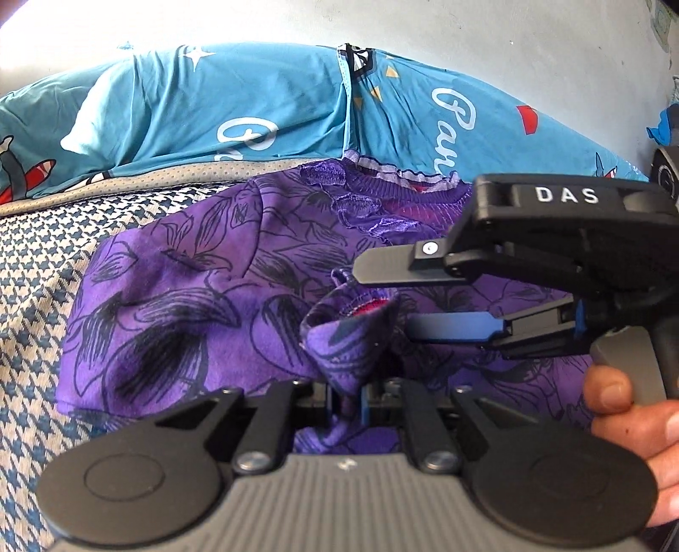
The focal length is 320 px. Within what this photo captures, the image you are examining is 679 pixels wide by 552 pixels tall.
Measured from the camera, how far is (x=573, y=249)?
9.4cm

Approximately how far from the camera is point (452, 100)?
385 mm

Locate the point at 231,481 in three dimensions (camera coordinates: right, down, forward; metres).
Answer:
(-0.024, 0.038, 0.053)

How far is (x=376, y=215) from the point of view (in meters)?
0.316

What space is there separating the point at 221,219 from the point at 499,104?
463mm

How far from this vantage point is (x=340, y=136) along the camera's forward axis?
0.371m

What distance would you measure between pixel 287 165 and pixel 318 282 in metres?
0.203

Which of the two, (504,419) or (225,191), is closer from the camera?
(504,419)

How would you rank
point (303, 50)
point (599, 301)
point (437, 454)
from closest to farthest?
1. point (437, 454)
2. point (599, 301)
3. point (303, 50)

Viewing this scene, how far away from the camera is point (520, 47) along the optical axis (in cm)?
39.9

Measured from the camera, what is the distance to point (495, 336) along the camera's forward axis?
15.8cm

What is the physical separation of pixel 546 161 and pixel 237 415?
64.0cm

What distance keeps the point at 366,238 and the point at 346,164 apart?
0.126 meters

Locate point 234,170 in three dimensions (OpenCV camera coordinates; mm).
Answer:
(-131, -141, 330)

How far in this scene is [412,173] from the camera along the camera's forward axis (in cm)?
38.9

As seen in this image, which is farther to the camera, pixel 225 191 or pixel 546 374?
pixel 225 191

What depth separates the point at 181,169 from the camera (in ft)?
1.031

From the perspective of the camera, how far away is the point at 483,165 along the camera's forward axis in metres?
0.449

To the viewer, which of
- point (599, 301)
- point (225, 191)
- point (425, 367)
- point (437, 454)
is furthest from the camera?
point (225, 191)

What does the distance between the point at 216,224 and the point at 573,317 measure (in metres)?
0.261

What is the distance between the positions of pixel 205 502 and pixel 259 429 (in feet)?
0.094

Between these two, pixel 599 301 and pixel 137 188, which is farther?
pixel 137 188

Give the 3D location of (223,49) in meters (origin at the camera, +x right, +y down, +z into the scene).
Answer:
(-0.155, -0.305, 0.286)
